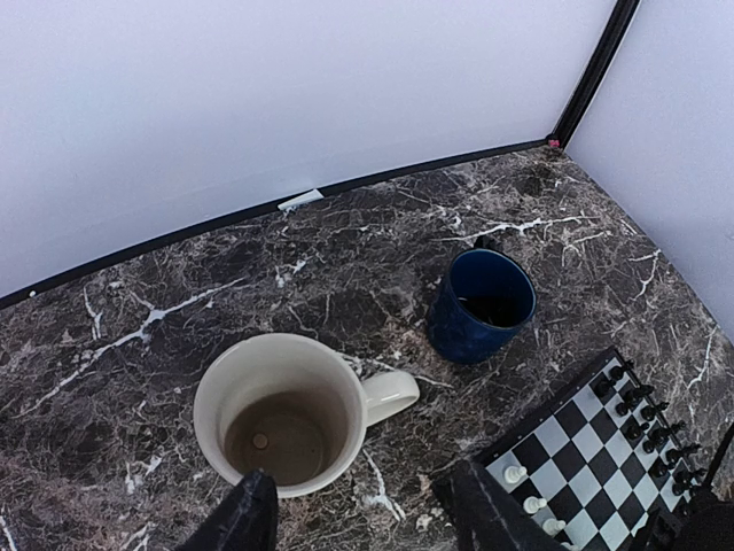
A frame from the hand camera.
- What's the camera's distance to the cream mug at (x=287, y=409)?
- 12.0 in
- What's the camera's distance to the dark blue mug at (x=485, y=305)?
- 15.7 in
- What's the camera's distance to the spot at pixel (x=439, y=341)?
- 14.6 in
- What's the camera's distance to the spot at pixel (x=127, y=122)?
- 12.2 in
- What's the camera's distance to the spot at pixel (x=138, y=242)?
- 16.6 in
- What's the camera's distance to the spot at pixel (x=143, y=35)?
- 10.1 in
